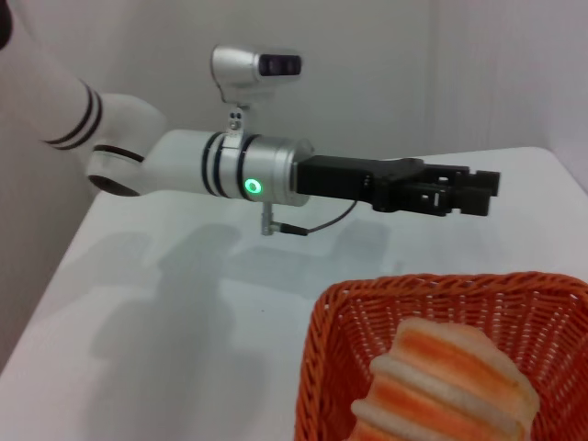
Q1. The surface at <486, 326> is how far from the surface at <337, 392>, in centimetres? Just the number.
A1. 11.7

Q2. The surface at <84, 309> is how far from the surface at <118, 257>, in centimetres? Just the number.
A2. 7.9

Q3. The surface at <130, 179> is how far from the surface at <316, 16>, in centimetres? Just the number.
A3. 37.0

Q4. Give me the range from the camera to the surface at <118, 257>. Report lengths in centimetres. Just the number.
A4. 61.0

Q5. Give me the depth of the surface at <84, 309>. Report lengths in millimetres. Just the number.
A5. 547

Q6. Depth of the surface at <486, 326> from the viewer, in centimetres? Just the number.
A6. 40.3

